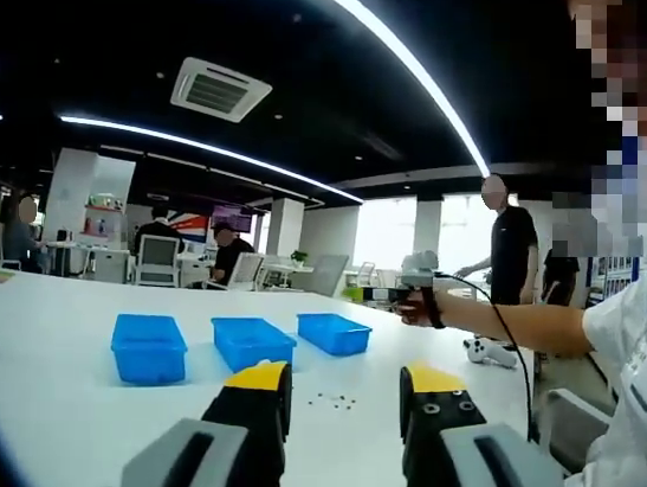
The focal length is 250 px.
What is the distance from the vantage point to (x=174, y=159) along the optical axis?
397.8 cm

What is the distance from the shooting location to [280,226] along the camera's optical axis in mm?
5237

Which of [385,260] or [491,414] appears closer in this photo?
[491,414]

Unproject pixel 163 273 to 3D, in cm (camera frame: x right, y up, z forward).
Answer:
(-169.8, -29.6, 223.8)

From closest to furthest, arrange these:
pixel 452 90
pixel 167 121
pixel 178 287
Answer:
pixel 452 90
pixel 178 287
pixel 167 121

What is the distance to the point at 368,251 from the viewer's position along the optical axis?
16.500 feet

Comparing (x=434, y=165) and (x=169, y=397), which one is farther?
(x=434, y=165)

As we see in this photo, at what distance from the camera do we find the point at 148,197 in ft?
14.403

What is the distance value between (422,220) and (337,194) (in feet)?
5.971

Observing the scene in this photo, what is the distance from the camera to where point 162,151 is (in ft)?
12.049

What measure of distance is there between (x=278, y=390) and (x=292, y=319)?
0.725 meters

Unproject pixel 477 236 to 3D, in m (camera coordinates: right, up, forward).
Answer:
(2.769, 0.147, 3.892)

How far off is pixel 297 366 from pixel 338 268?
1.318m

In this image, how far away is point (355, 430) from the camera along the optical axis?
0.796ft

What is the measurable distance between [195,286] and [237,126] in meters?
2.092

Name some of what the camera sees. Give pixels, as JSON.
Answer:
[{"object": "white table", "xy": [49, 350]}]

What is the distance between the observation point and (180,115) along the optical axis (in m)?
2.538

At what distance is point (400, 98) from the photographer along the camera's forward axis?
2.198 metres
